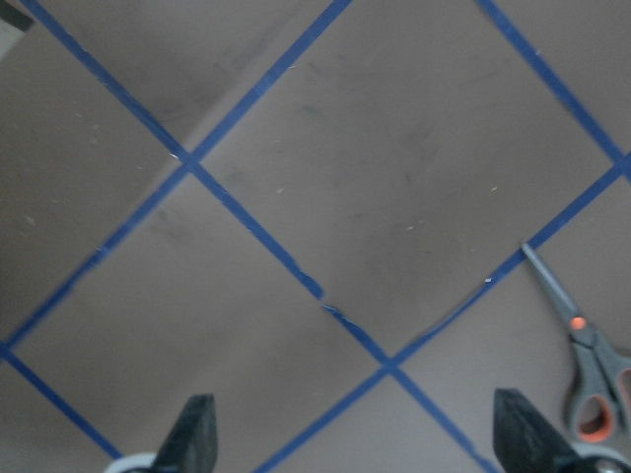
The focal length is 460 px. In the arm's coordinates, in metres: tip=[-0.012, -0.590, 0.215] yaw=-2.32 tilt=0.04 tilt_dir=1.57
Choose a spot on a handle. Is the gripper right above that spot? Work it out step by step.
Handle: pixel (593, 413)
Going straight down, the gripper lands at: (341, 274)
Error right in the image ≈ 0.211 m
Error up in the image ≈ -0.125 m
Image right, in the arm's axes = (cos(yaw), sin(yaw)) = (cos(-2.32), sin(-2.32)) = (-0.681, -0.732)
Image up, in the arm's axes = (-sin(yaw), cos(yaw)) = (0.732, -0.681)
Move = error right × image right + error up × image up = 0.211 × (-0.681, -0.732) + (-0.125) × (0.732, -0.681) = (-0.235, -0.069) m
Goal = tip + move = (-0.012, -0.590) + (-0.235, -0.069) = (-0.247, -0.659) m
Distance to move = √((-0.235)² + (-0.069)²) = 0.245 m
Lined up (within 0.02 m)? 0.245 ≥ 0.02, so no
